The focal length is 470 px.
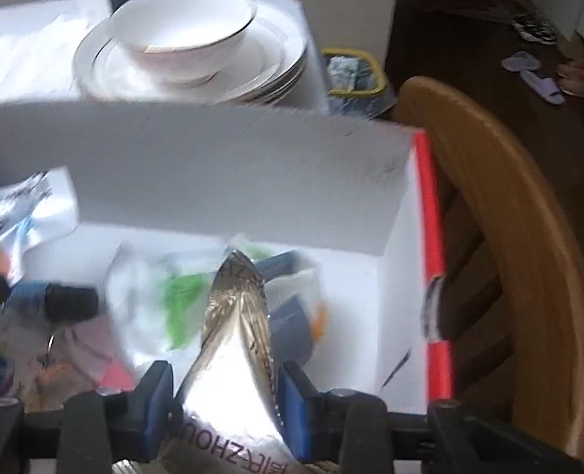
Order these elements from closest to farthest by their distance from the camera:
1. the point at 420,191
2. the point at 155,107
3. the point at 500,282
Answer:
the point at 420,191 < the point at 155,107 < the point at 500,282

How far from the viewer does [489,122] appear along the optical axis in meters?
0.362

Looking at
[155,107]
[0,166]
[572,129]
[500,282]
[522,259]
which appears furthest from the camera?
[572,129]

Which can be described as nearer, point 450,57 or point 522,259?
point 522,259

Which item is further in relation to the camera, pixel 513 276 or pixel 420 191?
pixel 513 276

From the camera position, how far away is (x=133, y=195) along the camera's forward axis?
0.934ft

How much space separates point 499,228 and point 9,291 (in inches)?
13.32

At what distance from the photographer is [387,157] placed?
9.57 inches

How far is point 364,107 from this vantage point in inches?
49.05

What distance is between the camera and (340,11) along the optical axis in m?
1.218

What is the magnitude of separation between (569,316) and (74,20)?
22.61 inches

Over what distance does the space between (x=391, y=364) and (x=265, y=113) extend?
0.138 meters

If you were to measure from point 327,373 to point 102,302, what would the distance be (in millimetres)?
141

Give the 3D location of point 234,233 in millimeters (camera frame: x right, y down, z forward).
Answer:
(-36, -2, 305)

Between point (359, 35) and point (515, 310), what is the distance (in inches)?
45.04

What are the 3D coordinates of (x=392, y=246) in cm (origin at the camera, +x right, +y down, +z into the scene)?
(5.9, 0.5, 27.6)

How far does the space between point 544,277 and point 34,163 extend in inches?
13.56

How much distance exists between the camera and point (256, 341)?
12.8 cm

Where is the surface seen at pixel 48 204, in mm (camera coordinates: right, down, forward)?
(-108, -16, 194)

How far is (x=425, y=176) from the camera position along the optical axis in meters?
0.212

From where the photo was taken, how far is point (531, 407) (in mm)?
266

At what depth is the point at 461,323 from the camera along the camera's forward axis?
400mm
